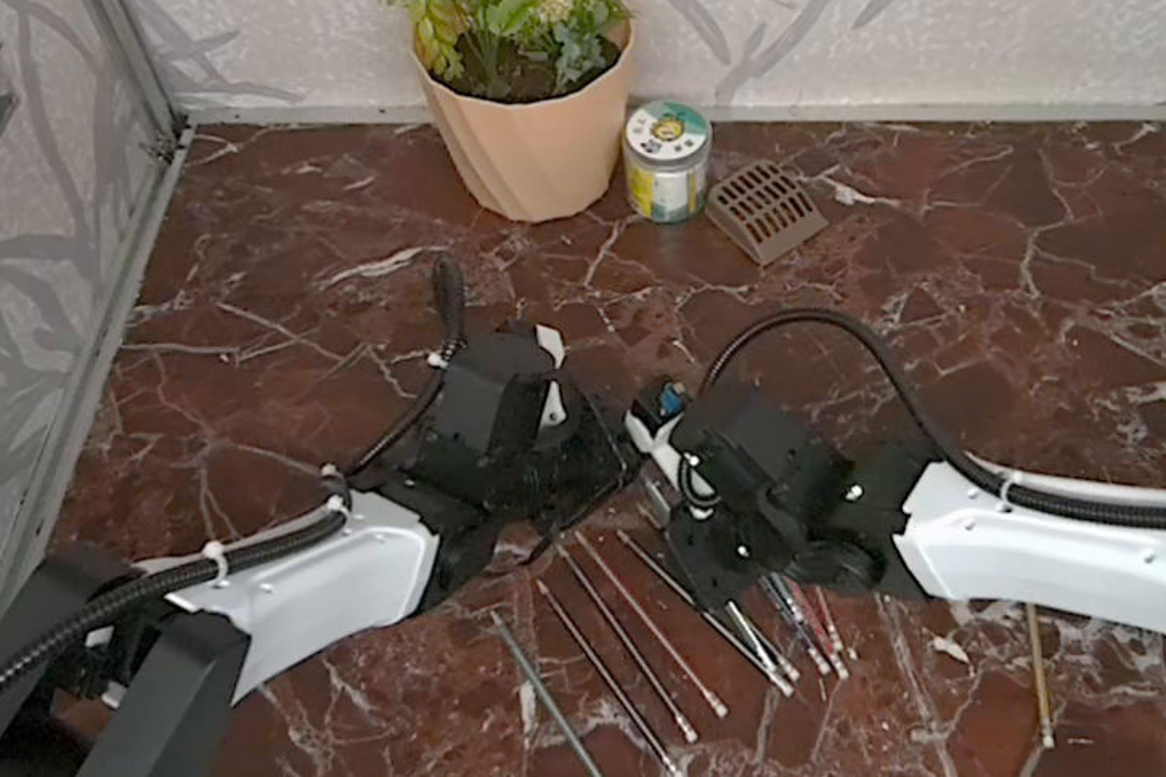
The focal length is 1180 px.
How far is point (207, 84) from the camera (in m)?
1.241
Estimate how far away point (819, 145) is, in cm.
121.4
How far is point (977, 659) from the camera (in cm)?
87.7
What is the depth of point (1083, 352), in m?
1.054
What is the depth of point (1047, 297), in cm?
108.8
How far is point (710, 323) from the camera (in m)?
1.075
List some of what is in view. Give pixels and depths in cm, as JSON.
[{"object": "red striped pencil", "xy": [652, 628], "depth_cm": 88.7}, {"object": "dark blue pencil", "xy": [603, 675], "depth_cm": 86.6}, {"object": "blue striped pencil", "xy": [648, 678], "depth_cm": 86.5}, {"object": "terracotta pot with plant", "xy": [522, 55], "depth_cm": 105.9}, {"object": "brown slotted plastic piece", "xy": [765, 211], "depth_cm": 112.4}, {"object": "yellow green tin can", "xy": [667, 145], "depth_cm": 109.2}]
